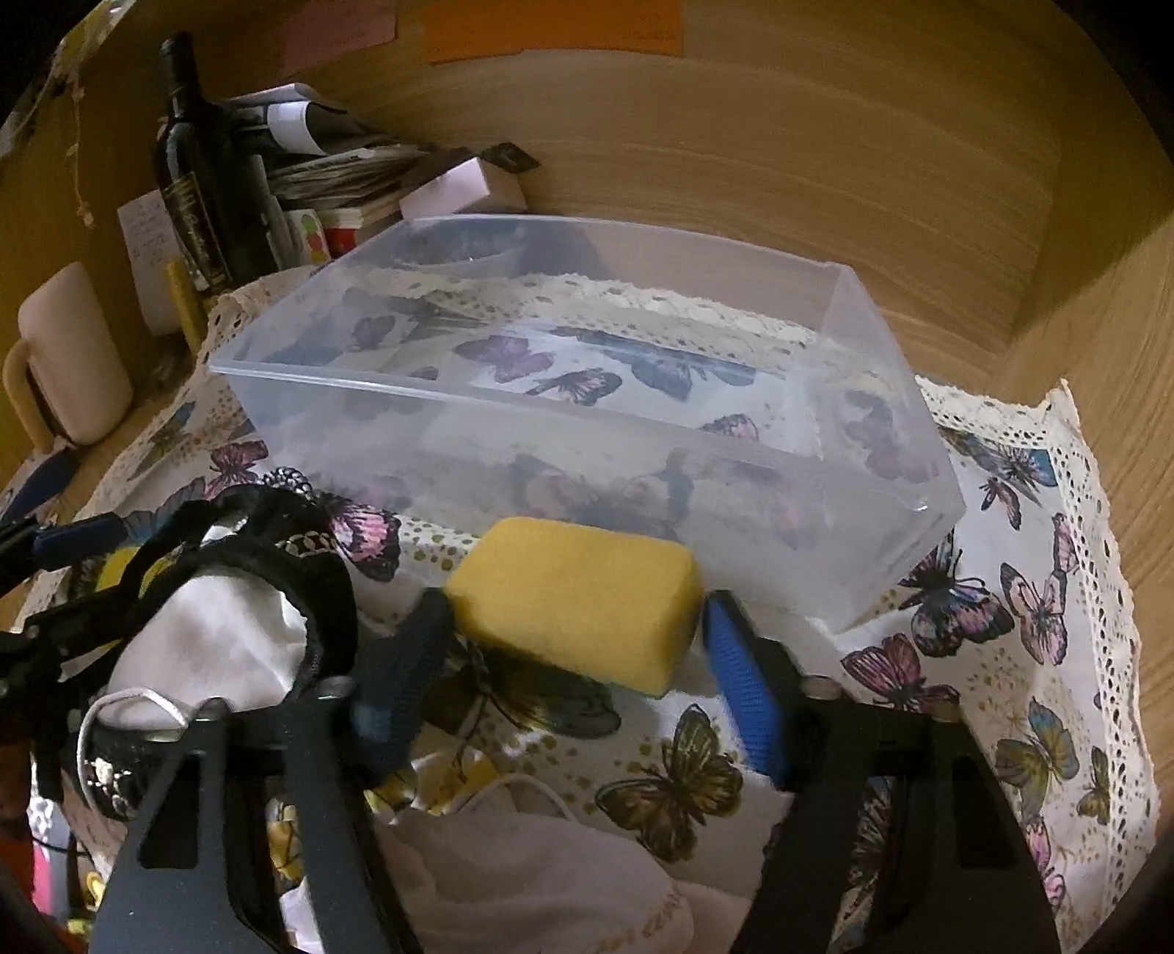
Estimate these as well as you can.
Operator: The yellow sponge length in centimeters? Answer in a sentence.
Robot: Tip to tip, the yellow sponge measures about 6.0 cm.
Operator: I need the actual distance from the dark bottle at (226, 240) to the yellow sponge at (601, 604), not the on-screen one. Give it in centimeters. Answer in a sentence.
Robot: The segment joining the dark bottle at (226, 240) and the yellow sponge at (601, 604) has a length of 33.5 cm.
